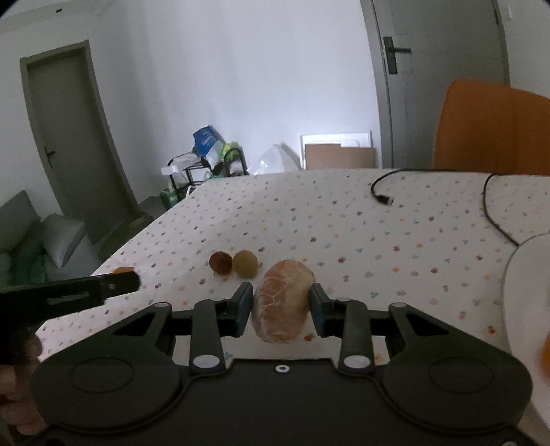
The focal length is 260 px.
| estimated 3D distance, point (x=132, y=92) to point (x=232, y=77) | 116.8 cm. |
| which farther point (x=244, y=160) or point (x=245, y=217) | Point (x=244, y=160). |
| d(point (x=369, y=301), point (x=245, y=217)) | 22.0 cm. |
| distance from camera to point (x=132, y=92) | 191.6 cm. |
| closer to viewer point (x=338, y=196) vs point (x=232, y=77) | Point (x=338, y=196). |
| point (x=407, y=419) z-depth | 3.5 cm. |
